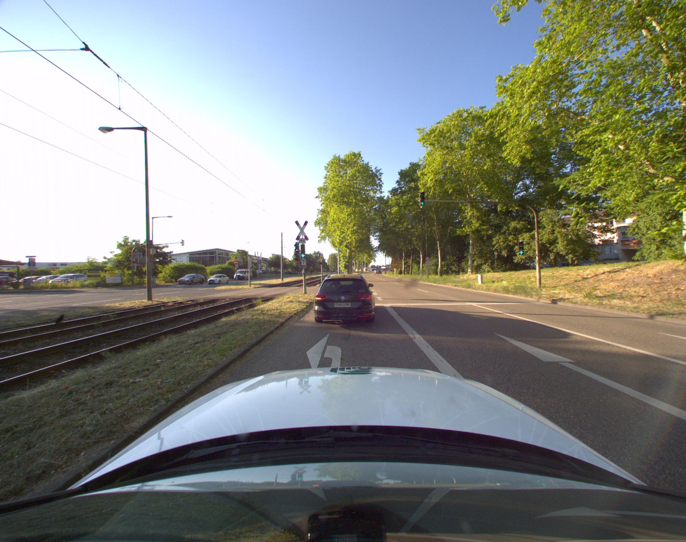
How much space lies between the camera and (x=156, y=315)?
10.5 metres

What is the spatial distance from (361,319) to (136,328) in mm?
6679

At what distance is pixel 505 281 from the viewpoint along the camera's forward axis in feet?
63.8

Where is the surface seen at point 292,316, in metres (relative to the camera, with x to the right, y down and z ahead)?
(-1.81, 1.54, 8.43)

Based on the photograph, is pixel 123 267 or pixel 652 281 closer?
pixel 652 281

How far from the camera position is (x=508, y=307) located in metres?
10.3

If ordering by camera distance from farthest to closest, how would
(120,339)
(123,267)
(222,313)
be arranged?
(123,267), (222,313), (120,339)

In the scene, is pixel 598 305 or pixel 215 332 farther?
pixel 598 305

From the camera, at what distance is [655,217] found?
16.3 metres

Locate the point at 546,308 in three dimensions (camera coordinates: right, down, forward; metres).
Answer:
(7.63, 1.49, 9.87)

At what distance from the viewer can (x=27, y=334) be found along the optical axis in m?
7.66

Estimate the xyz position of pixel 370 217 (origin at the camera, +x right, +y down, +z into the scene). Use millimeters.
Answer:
(3117, -7078, 35746)

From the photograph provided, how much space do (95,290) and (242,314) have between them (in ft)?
107

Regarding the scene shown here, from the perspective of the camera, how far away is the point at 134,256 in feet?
113

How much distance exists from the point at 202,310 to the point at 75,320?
165 inches

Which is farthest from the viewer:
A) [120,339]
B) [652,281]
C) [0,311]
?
[0,311]

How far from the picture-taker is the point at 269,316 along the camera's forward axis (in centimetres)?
801

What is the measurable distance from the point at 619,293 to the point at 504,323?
8058 mm

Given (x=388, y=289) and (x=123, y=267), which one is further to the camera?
(x=123, y=267)

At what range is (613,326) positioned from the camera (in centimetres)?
669

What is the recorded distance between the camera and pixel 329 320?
6717 mm

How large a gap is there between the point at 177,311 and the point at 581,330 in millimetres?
14432

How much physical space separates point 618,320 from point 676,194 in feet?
29.9
